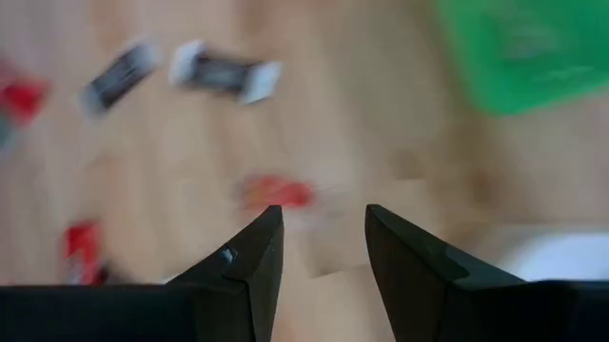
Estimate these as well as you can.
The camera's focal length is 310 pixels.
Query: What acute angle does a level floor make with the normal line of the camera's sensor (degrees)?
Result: 76°
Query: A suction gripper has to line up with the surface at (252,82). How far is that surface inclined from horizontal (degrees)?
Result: 4°
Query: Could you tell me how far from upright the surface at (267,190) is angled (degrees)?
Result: 85°
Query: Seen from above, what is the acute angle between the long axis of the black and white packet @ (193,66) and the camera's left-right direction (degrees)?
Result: 17°
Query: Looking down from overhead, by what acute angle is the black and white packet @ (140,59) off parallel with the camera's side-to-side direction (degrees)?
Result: 35°
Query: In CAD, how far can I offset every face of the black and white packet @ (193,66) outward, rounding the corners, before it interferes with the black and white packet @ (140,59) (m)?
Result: 0.013 metres
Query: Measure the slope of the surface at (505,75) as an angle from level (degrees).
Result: 4°
